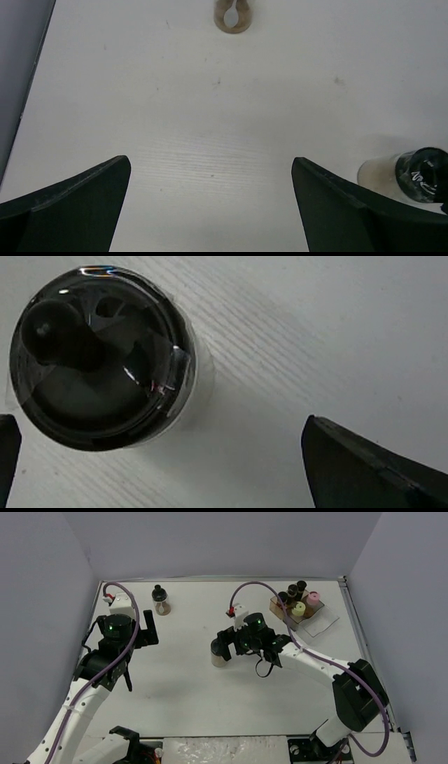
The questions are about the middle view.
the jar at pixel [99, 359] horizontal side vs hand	left
